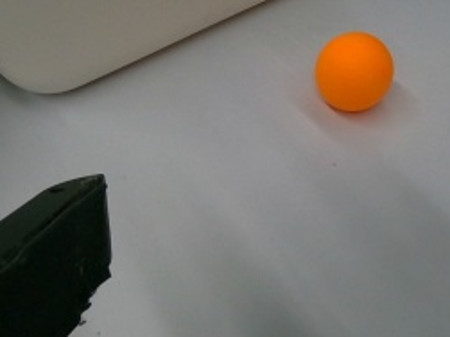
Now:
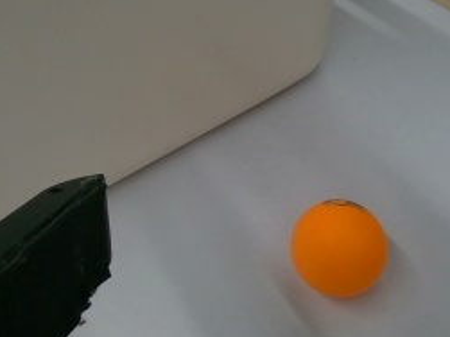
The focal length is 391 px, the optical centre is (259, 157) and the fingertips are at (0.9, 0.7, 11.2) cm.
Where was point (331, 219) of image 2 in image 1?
[352, 43]
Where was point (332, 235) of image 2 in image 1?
[353, 53]
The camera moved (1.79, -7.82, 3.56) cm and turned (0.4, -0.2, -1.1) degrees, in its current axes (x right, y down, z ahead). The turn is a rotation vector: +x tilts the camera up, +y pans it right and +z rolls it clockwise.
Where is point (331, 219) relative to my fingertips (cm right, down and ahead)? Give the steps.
In image 1: (352, 43)
Lens distortion: small
With the camera's turn undone = (352, 43) rotated by (-0.4, 0.2, 1.1) degrees = (355, 48)
Shift in y = 48 - 219 = -171 px
Pixels from centre = 48 - 157 = -109 px
Depth = (focal length × move down - pixels from centre × move ahead) / shift = (391 × (-7.82) - (-109) × 3.56) / (-171) = (-3057.62 - (-388.04)) / (-171) = -2669.58 / (-171) = 15.6 cm
Right of the camera = (x - centre x) × depth / focal length = (331 - 259) × 15.6 / 391 = 2.9 cm
Down from the camera = (y - centre y) × depth / focal length = (219 - 157) × 15.6 / 391 = 2.5 cm
From the fingertips = (right, down, depth) - fingertips = (2.9, 2.5, 15.6) - (0.9, 0.7, 11.2) = (2.0, 1.8, 4.4) cm
Between the fingers? no
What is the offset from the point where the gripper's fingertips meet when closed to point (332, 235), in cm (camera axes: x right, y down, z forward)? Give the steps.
In image 1: (353, 53)
Lens distortion: small
With the camera's turn undone = (353, 53) rotated by (-0.4, 0.2, 1.1) degrees = (356, 58)
Shift in y = 58 - 235 = -177 px
Pixels from centre = 58 - 157 = -99 px
Depth = (focal length × move down - pixels from centre × move ahead) / shift = (391 × (-7.82) - (-99) × 3.56) / (-177) = (-3057.62 - (-352.44)) / (-177) = -2705.18 / (-177) = 15.3 cm
Right of the camera = (x - centre x) × depth / focal length = (332 - 259) × 15.3 / 391 = 2.9 cm
Down from the camera = (y - centre y) × depth / focal length = (235 - 157) × 15.3 / 391 = 3.1 cm
From the fingertips = (right, down, depth) - fingertips = (2.9, 3.1, 15.3) - (0.9, 0.7, 11.2) = (2.0, 2.4, 4.1) cm
Between the fingers? no
